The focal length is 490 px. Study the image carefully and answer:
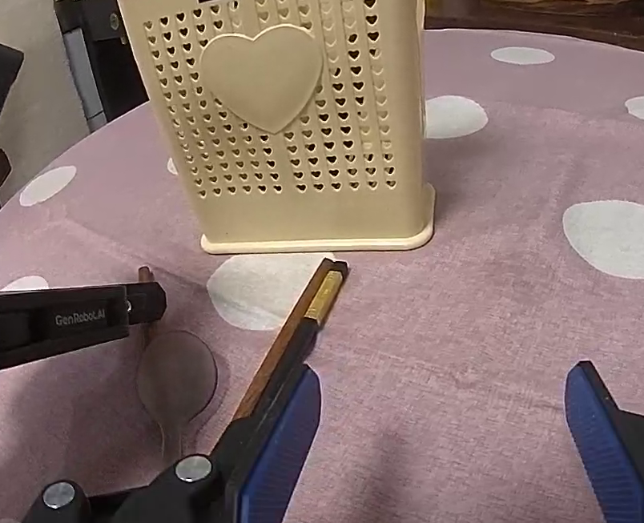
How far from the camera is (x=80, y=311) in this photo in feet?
0.461

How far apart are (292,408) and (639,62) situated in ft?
1.744

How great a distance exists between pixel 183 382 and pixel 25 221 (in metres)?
0.283

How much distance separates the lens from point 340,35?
0.185 meters

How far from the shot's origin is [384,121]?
0.684 feet

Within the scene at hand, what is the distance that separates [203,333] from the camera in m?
0.231

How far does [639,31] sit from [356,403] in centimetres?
65.2

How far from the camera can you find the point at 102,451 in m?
0.187

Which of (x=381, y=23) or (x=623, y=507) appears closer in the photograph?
(x=623, y=507)

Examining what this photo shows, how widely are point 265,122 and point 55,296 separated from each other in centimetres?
12.5

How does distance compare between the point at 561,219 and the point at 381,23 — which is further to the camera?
the point at 561,219

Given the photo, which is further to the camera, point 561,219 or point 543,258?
point 561,219

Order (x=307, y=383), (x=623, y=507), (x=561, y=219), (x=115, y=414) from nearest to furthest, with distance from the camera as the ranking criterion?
(x=623, y=507) < (x=307, y=383) < (x=115, y=414) < (x=561, y=219)

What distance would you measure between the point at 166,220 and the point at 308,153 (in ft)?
0.463

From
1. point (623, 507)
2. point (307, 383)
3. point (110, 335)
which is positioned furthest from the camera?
point (110, 335)

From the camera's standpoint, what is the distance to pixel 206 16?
7.51 inches

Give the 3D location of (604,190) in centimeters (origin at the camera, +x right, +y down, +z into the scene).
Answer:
(16.5, -4.2, 25.4)

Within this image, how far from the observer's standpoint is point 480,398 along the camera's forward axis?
0.563 ft

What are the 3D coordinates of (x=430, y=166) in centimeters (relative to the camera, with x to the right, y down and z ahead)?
(6.9, -6.2, 31.0)

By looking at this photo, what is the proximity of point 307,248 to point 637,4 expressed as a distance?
27.41 inches

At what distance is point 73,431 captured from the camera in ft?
0.650

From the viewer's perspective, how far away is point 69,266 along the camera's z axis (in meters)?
0.308

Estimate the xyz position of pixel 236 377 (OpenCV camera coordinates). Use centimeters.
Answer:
(-3.8, 4.9, 20.6)
